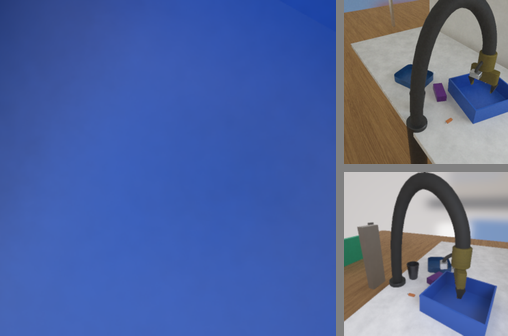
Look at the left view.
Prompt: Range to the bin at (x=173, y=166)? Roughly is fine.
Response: 167 mm

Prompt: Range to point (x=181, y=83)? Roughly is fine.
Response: 164 mm

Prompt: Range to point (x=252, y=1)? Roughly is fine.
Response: 160 mm

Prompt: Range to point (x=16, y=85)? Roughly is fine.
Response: 167 mm

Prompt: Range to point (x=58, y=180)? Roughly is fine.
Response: 169 mm

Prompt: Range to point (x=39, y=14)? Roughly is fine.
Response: 164 mm

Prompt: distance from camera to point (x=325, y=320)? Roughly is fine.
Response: 169 mm

